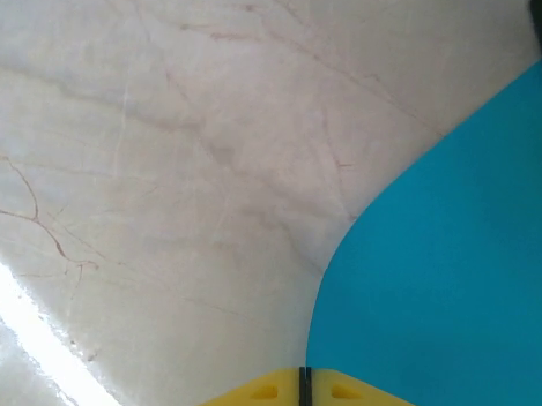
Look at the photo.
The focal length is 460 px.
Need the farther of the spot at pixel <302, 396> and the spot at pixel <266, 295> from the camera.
spot at pixel <266, 295>
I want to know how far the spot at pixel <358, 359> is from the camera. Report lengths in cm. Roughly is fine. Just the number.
12
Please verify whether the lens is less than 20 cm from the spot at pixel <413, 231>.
Yes
